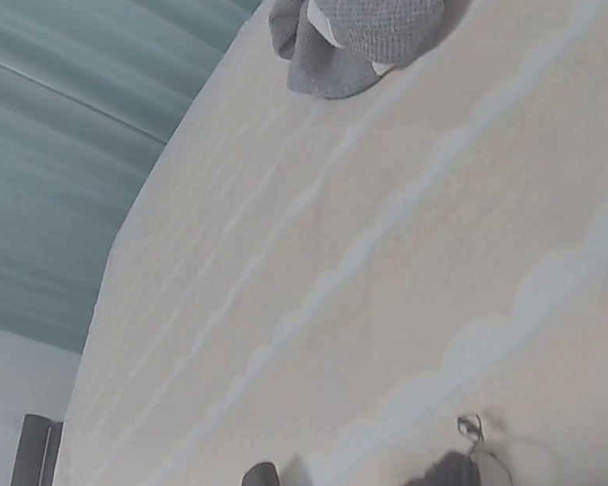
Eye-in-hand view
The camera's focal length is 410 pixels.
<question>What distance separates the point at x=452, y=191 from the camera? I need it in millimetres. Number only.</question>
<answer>152</answer>
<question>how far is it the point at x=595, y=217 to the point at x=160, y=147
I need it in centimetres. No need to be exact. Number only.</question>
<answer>168</answer>
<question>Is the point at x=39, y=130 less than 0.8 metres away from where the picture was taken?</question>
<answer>No</answer>
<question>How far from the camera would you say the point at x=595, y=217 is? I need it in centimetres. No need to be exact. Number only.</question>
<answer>10</answer>
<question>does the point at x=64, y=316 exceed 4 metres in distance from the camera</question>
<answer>No</answer>
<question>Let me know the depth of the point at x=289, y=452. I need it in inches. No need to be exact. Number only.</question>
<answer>6</answer>
